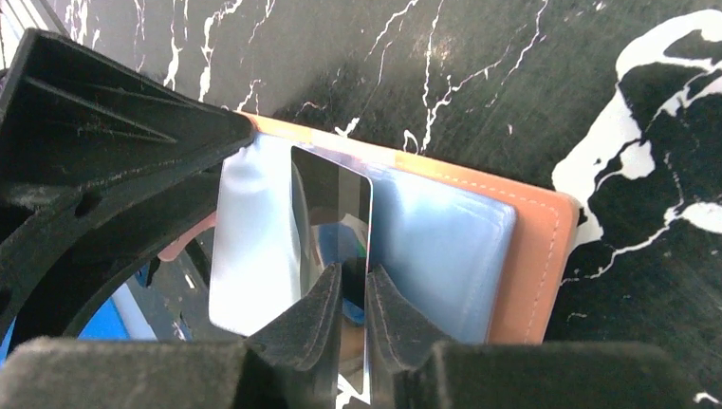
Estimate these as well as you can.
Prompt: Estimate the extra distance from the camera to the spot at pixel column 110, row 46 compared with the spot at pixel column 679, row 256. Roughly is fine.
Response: ~193 millimeters

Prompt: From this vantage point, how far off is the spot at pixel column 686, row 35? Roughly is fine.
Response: ~85 millimeters

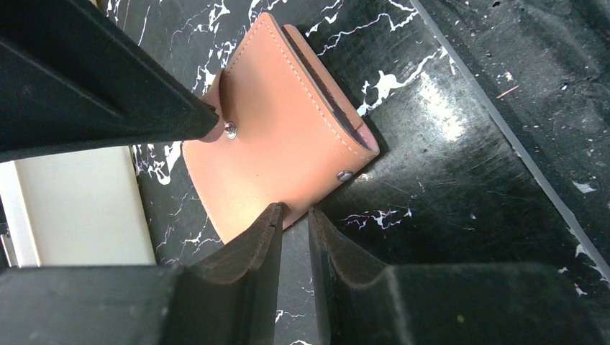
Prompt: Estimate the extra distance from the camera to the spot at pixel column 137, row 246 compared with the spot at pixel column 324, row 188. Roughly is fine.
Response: ~130 millimeters

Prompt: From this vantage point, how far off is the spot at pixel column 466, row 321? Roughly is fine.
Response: ~30 millimeters

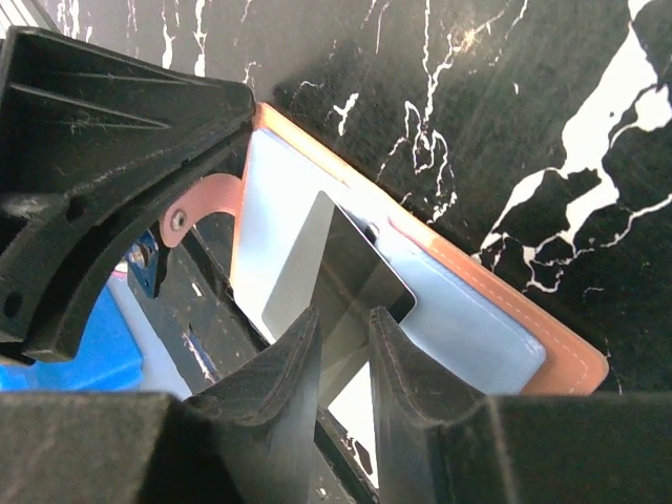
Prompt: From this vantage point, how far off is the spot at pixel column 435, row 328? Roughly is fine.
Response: ~141 millimeters

